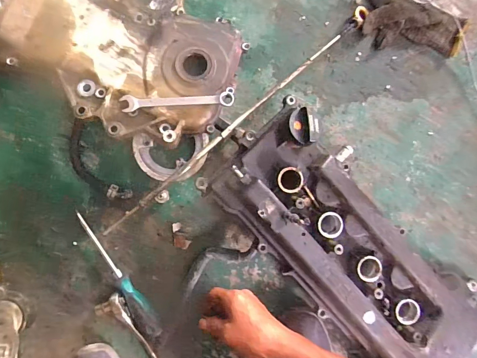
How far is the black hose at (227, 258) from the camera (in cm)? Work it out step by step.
Opposite edges: (183, 294), (256, 246)
True span across the line of sight: about 14.2 cm
Span in pixels = sqrt((256 - 183)^2 + (294 - 246)^2) = 87 px
Focal length: about 330 px
Distance from the camera = focal length * true span / span in pixels = 330 * 14.2 / 87 = 53.9 cm
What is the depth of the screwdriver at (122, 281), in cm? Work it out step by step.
Opposite edges: (77, 211), (149, 339)
True span across the line of sight: about 23.5 cm
Span in pixels = sqrt((149 - 77)^2 + (339 - 211)^2) = 147 px
Distance from the camera = focal length * true span / span in pixels = 330 * 23.5 / 147 = 52.8 cm
